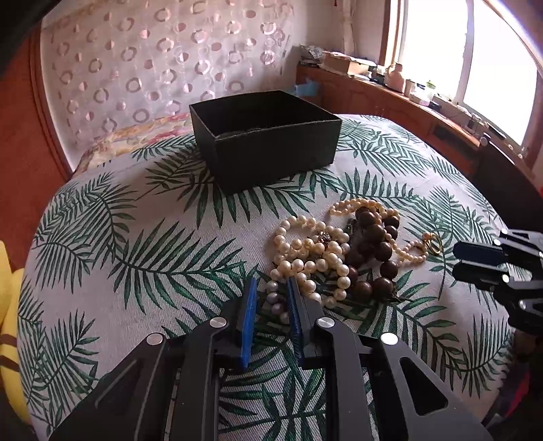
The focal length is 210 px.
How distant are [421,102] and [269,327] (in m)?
1.552

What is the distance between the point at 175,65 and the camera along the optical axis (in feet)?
4.077

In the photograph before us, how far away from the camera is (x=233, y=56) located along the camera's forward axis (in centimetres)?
138.5

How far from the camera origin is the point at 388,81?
3.701ft

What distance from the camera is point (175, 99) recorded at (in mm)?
1485

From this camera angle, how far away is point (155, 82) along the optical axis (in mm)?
1262

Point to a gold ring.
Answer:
(432, 243)

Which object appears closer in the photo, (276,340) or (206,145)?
(276,340)

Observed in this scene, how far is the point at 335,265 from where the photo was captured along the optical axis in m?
0.126

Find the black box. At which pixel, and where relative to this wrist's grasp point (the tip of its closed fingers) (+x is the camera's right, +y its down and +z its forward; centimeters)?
(268, 142), offset (-0.2, -10.7, 3.1)

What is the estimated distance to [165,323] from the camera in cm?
11.1

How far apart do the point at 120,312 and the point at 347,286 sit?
0.154m

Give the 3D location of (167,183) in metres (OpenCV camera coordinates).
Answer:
(-0.110, -0.050, 0.197)

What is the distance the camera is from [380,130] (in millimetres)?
317

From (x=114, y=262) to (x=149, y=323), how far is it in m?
0.066

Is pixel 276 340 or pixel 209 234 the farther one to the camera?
pixel 209 234

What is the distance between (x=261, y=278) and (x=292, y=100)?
0.221 m

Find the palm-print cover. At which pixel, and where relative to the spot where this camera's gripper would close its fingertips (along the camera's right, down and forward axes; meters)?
[142, 237], offset (-0.108, -0.029, 0.022)

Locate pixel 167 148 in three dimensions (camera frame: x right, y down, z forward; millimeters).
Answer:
(-144, -115, 248)
